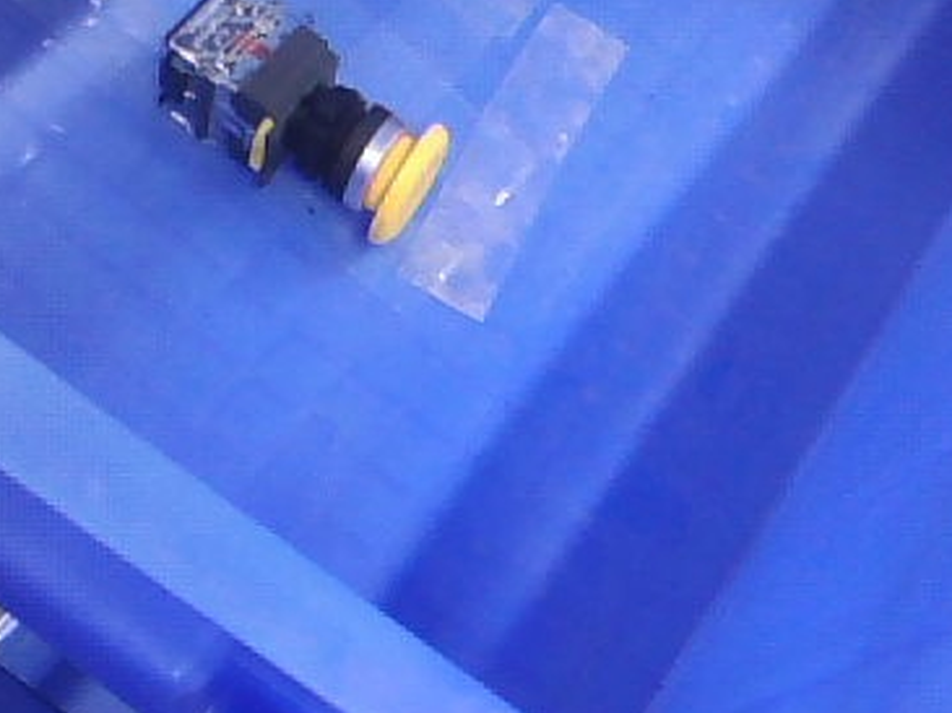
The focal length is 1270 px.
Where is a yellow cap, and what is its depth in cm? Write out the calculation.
Pixel: (404, 183)
Endpoints: (374, 243), (433, 125)
Span in the image = √((433 - 374)² + (243 - 125)²) = 132 px
Physical span ≈ 3.8 cm
Distance = focal length · physical span / span in the image = 1270 · 3.8 / 132 = 36.6 cm
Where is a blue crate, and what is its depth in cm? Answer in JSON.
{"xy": [565, 586], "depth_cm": 36.8}
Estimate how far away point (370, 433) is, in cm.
36.7
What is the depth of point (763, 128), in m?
0.448
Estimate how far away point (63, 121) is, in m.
0.367
